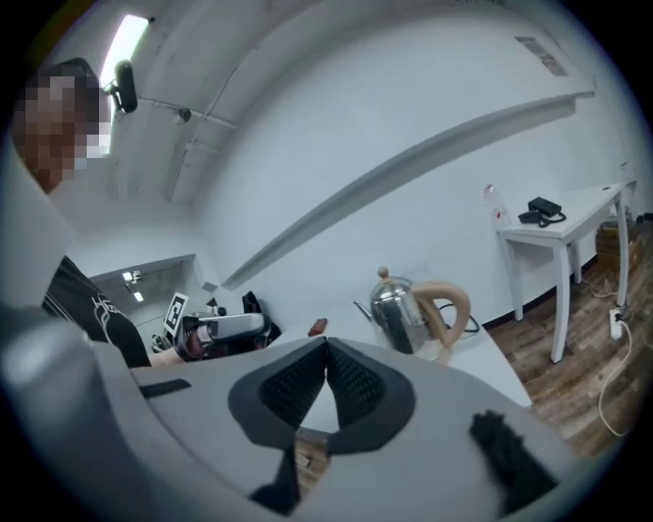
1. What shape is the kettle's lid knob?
Round, like a small ball
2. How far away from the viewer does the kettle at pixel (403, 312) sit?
25.4 centimetres
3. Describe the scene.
A wide-angle view past dark gripper jaws shows a white room with a shiny metal kettle on a white surface. A person in a dark top is at the left, near some equipment. On the right, a white table holding a clear bottle and a black object stands on a wood-look floor.
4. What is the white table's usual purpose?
Holding things on its top
